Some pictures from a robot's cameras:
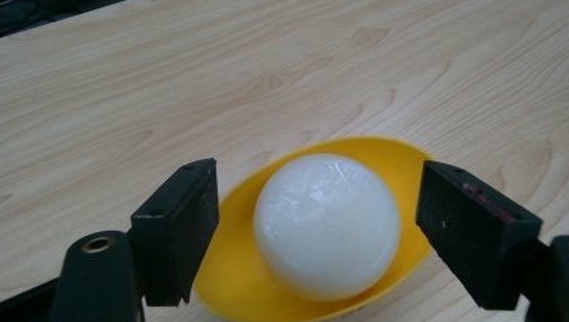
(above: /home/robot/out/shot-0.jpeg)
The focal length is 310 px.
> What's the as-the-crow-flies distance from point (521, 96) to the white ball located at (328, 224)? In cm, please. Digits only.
22.8
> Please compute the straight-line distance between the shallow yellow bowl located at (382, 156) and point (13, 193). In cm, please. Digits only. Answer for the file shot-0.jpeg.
24.0
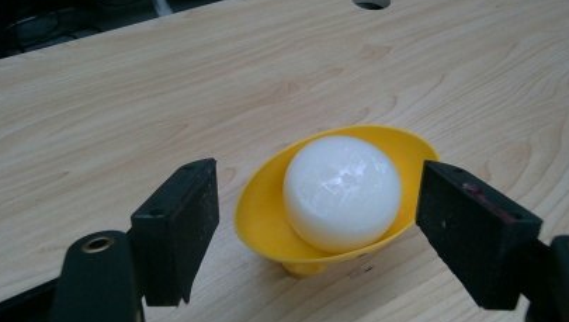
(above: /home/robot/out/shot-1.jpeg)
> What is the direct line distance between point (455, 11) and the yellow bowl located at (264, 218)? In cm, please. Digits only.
37.1
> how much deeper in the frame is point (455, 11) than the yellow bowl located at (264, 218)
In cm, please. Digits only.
19.6
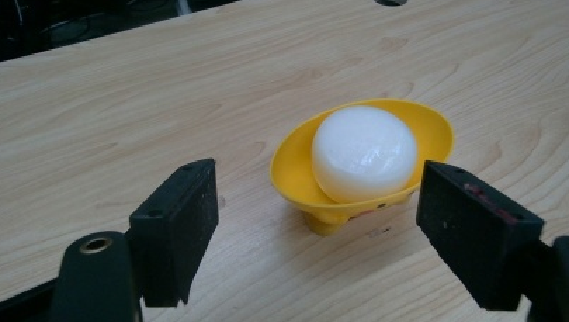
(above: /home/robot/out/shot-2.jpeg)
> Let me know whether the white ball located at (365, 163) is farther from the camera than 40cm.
no
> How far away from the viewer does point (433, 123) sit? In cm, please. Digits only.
21.1
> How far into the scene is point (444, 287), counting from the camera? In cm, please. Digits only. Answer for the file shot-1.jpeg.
19.3
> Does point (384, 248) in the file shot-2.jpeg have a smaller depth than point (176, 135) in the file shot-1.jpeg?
yes
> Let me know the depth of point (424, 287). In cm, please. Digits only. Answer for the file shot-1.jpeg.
19.3
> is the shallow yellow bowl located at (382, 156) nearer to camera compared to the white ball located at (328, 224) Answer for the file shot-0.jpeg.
no
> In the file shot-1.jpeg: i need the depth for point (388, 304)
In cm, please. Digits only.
18.8
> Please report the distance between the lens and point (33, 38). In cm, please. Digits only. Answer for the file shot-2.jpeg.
139.2
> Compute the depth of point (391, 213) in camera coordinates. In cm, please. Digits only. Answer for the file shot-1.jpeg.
15.9
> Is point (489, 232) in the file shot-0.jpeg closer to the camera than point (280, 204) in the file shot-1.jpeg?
yes
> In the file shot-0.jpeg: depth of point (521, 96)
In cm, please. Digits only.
24.5
